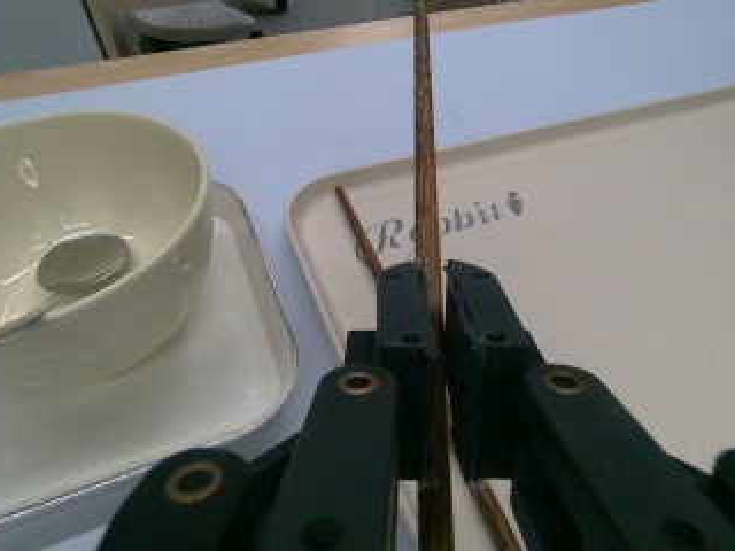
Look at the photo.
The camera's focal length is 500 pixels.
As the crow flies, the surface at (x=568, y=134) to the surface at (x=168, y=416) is 0.283 m.
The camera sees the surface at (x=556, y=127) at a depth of 0.315 m.
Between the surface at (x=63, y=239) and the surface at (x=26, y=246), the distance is 0.014 m.
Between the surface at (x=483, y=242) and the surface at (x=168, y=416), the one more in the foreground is the surface at (x=168, y=416).
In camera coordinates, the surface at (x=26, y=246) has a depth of 0.223 m.
